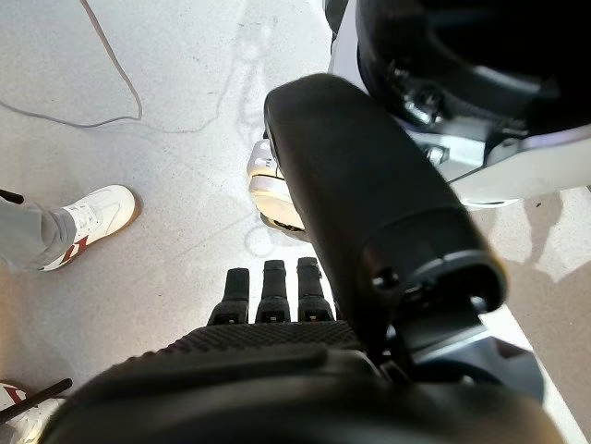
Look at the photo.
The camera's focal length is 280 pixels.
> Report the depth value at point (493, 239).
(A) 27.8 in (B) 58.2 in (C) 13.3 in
A
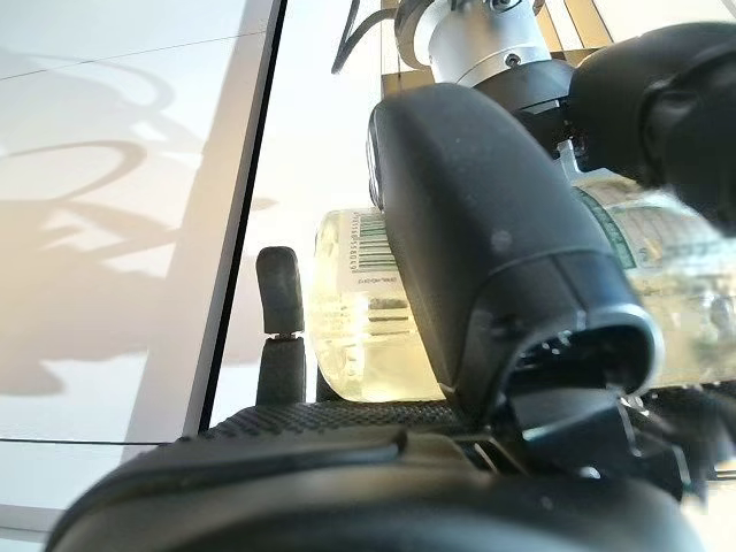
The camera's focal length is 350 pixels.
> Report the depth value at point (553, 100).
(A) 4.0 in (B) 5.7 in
B
